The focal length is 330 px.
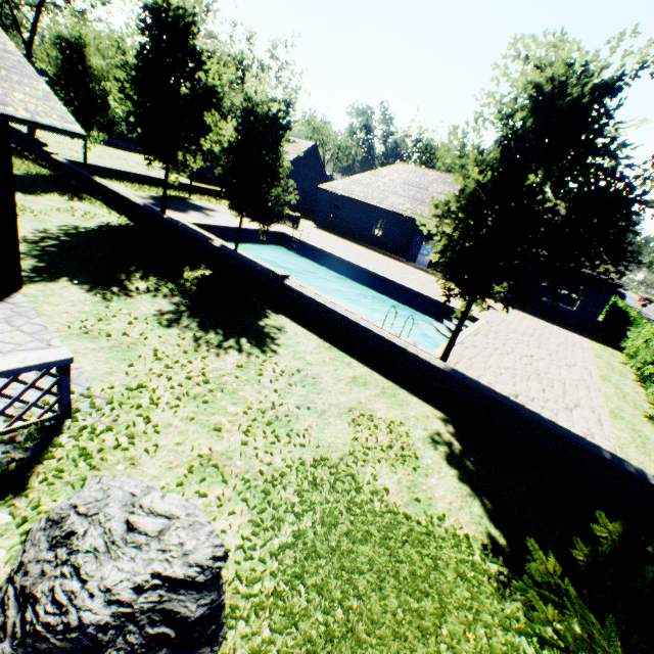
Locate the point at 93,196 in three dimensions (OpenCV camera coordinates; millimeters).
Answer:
(-11871, -6624, 16625)

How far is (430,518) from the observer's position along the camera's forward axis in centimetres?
478

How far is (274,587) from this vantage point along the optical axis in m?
3.43

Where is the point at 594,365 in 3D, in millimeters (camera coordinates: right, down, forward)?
(12271, 1760, 15016)

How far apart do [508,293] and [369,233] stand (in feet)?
79.0

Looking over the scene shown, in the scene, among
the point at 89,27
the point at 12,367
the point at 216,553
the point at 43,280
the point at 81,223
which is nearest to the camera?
the point at 216,553

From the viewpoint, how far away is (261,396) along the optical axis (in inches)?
243

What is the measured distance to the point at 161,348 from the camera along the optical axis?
666cm

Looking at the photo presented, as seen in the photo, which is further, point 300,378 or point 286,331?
point 286,331

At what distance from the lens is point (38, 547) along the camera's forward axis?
294 centimetres

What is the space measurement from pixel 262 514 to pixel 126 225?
14.1 metres

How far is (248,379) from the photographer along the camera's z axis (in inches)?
255

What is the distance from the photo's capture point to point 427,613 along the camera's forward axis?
359 cm

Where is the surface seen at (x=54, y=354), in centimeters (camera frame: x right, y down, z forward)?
(-338, 34, 405)

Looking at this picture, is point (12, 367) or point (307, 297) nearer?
point (12, 367)

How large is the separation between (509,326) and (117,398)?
1764 centimetres

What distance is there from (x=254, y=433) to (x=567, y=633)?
4.25 meters

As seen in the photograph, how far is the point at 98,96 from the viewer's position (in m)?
19.3

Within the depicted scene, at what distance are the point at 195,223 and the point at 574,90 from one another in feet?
55.1

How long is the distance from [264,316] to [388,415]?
465 centimetres

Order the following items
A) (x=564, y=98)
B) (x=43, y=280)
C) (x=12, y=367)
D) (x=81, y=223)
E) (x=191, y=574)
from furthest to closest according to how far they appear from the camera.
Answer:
(x=81, y=223) → (x=43, y=280) → (x=564, y=98) → (x=12, y=367) → (x=191, y=574)

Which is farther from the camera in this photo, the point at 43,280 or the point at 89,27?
the point at 89,27

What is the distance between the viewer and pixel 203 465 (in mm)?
4508
